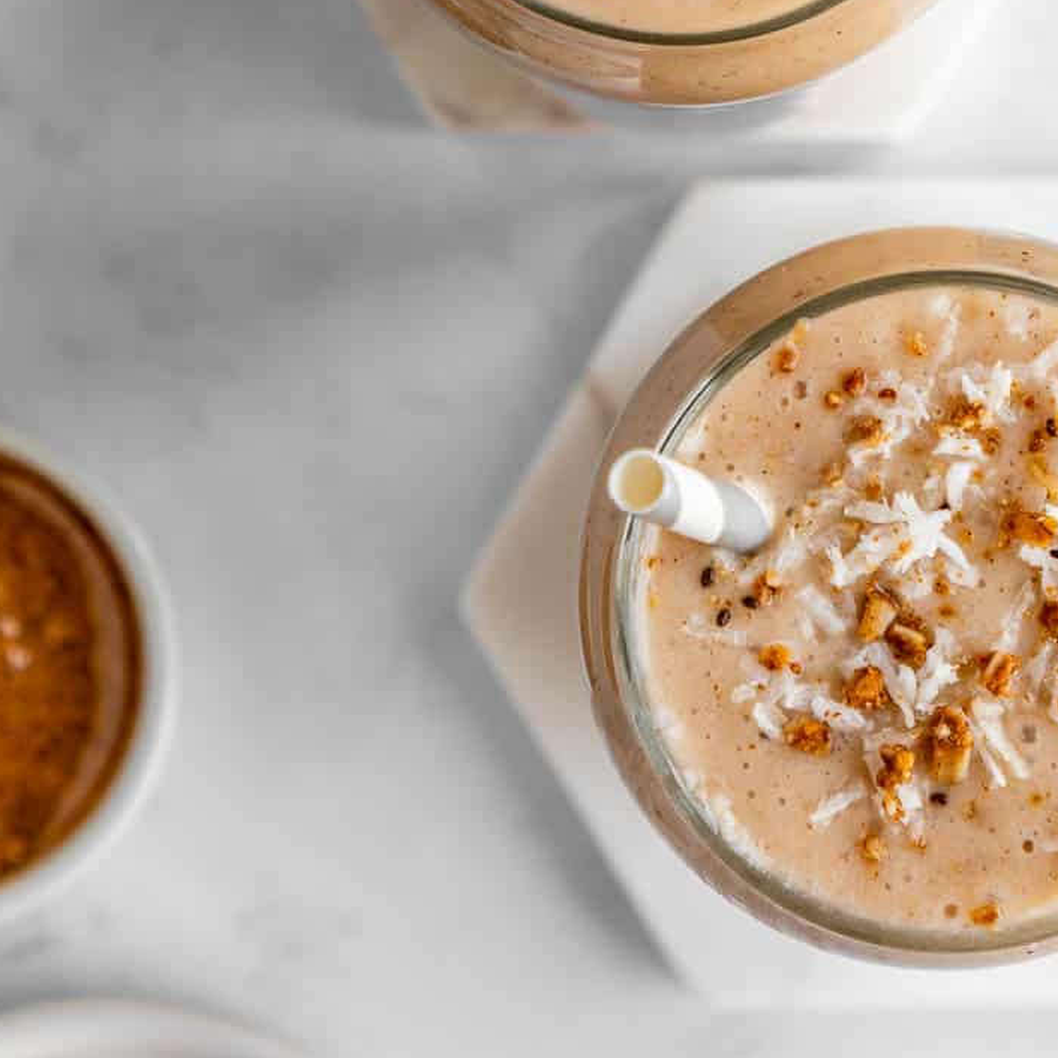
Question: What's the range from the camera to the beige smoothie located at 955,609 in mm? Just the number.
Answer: 425

